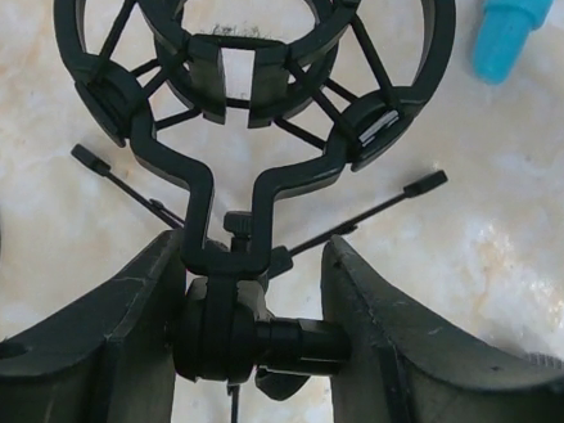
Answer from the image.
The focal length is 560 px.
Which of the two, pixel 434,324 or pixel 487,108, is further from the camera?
Pixel 487,108
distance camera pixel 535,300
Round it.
31 cm
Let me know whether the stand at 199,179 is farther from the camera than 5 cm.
Yes
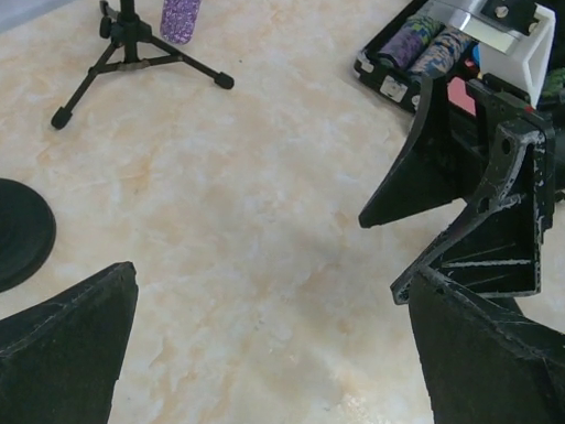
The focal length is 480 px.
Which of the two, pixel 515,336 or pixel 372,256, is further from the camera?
Pixel 372,256
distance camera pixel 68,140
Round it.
47 cm
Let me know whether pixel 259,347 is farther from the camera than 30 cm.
Yes
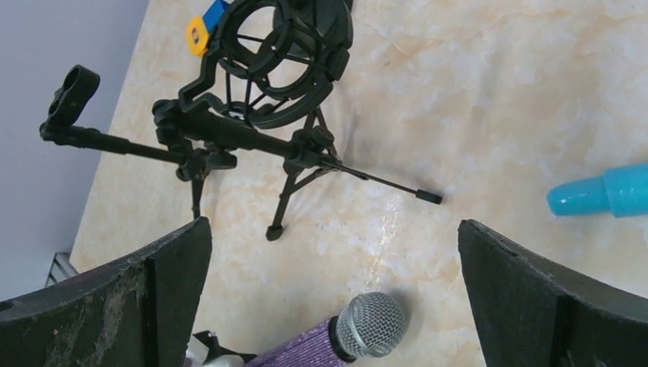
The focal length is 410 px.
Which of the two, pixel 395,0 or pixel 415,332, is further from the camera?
Pixel 395,0
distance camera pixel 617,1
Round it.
28 cm
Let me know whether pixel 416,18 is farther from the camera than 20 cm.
Yes
